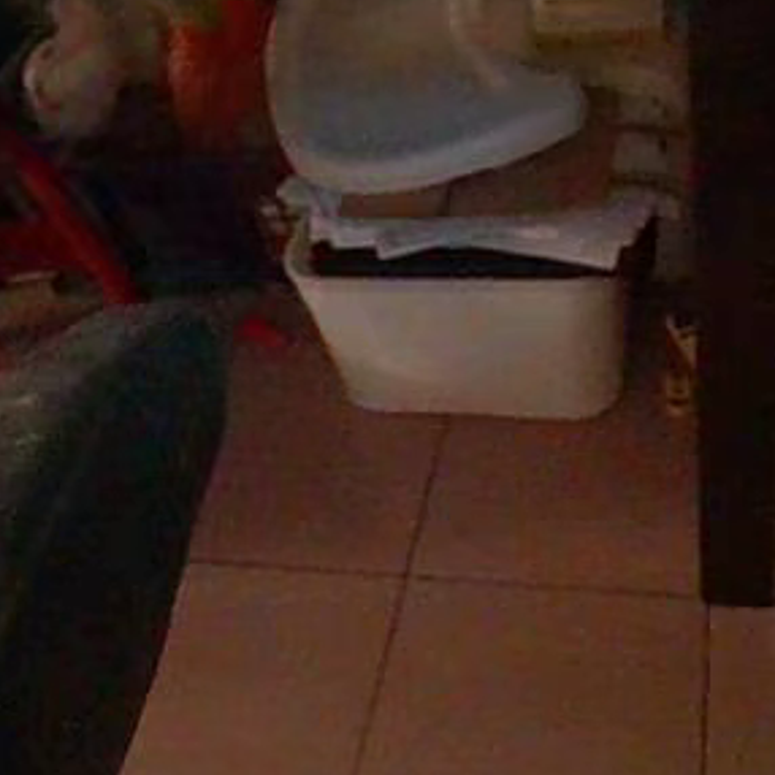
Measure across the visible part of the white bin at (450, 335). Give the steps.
Real span ≈ 28.8 cm
Edges: (312, 312), (621, 364)
Span in pixels = √((621 - 312)² + (364 - 312)²) = 313 px
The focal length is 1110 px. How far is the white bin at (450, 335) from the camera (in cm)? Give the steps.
Distance from the camera = focal length × real span / span in pixels = 1110 × 28.8 / 313 = 102.1 cm
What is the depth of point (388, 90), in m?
1.027
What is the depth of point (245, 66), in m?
1.143
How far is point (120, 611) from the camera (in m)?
0.074
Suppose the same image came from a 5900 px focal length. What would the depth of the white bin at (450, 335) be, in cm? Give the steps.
Distance from the camera = focal length × real span / span in pixels = 5900 × 28.8 / 313 = 542.9 cm
